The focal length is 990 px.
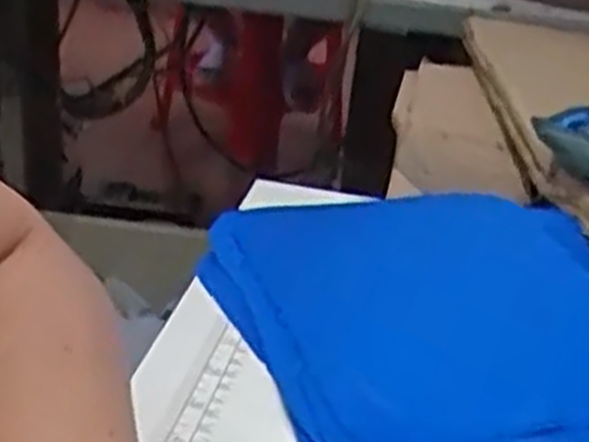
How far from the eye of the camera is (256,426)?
2.109 ft

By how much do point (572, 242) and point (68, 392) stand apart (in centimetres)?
34.4

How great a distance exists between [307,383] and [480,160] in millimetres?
432

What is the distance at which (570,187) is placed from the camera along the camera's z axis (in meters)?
0.651

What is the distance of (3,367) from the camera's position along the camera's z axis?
1.005 feet

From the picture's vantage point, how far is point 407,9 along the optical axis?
4.142 ft

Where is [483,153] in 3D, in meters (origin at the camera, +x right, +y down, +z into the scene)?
(0.158, -0.057, 0.818)

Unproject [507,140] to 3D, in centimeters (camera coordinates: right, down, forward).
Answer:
(18.0, -6.8, 82.6)

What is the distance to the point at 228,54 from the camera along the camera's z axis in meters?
2.235

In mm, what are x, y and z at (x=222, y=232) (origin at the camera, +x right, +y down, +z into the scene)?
(-40, 6, 546)

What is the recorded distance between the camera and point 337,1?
44.25 inches

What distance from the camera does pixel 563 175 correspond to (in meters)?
0.677

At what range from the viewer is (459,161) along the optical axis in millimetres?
826

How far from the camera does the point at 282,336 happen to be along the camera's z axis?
45.8cm

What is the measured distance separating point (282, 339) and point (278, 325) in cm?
1.0
